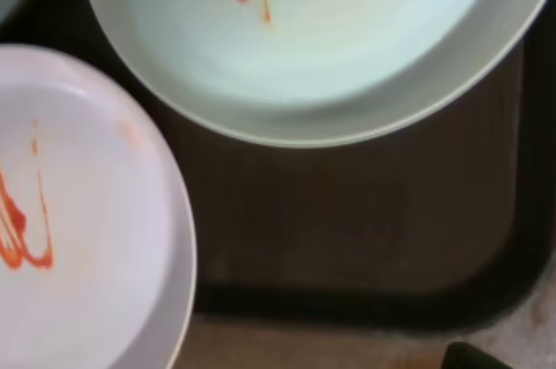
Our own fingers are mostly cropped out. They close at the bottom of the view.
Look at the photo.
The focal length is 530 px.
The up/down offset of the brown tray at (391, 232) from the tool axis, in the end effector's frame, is 0.043 m down.
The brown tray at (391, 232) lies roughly 0.151 m from the fingertips.
